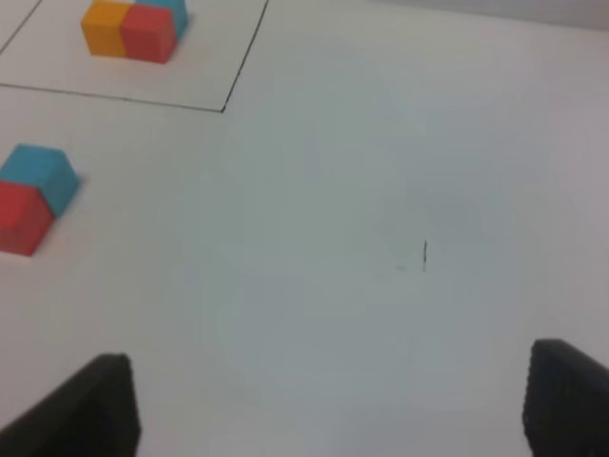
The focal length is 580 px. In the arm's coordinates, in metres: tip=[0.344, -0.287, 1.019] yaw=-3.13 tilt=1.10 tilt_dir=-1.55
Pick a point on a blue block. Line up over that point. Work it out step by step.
Blue block: at (41, 167)
Going straight down, the gripper lands: below the image
Gap right in the image ≈ -0.207 m
Gap up in the image ≈ 0.288 m
Image right, in the arm's axes = (cos(yaw), sin(yaw)) = (cos(-3.13), sin(-3.13)) = (-1.000, -0.012)
Image up, in the arm's axes = (-sin(yaw), cos(yaw)) = (0.012, -1.000)
Move = gap right × image right + gap up × image up = -0.207 × (-1.000, -0.012) + 0.288 × (0.012, -1.000) = (0.210, -0.286) m
Target = tip + move = (0.344, -0.287) + (0.210, -0.286) = (0.554, -0.573) m
Length of the move = √(0.210² + (-0.286)²) = 0.355 m
Lined up before moving (within 0.02 m)? 0.355 ≥ 0.02, so no
